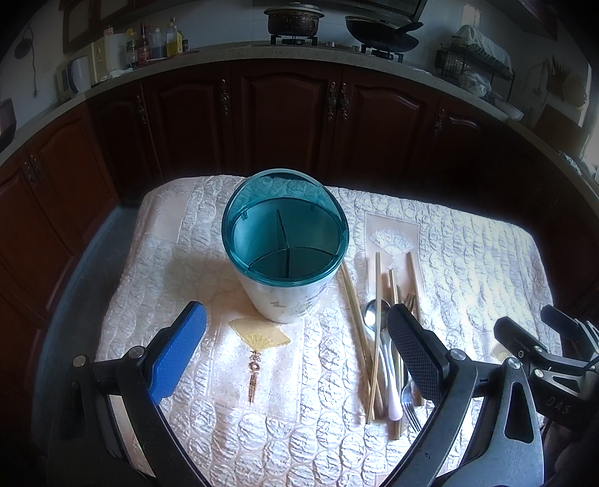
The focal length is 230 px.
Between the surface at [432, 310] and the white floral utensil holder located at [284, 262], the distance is 21.8 centimeters.
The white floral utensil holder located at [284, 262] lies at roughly 23.5 centimeters from the camera.
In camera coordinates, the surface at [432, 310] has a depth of 27.3 centimeters.
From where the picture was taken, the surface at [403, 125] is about 71.9 centimeters away.
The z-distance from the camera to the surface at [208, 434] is 16.5 centimeters.
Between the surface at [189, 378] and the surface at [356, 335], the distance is 20.0 centimeters.
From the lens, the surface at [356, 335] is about 25.3 centimeters away.
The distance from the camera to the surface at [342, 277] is 30.0 centimeters.
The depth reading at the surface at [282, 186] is 23.6 centimeters.
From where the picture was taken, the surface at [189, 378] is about 20.4 centimeters away.
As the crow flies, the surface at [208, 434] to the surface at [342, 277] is 25.3 centimeters.
